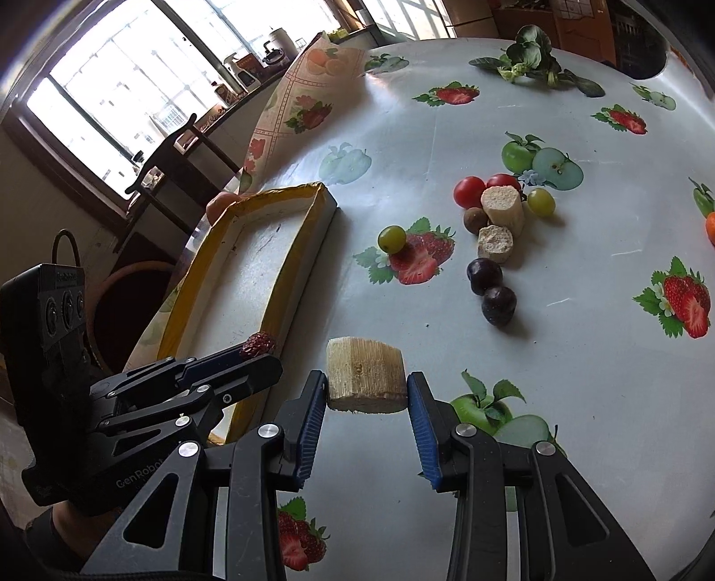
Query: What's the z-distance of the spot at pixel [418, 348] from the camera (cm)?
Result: 20 cm
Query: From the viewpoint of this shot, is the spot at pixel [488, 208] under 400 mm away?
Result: yes
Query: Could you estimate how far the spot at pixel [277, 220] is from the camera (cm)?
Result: 36 cm
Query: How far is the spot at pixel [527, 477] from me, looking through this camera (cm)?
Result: 6 cm
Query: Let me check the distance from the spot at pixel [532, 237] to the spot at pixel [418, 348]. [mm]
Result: 133 mm
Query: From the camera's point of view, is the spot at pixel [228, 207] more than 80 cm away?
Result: no
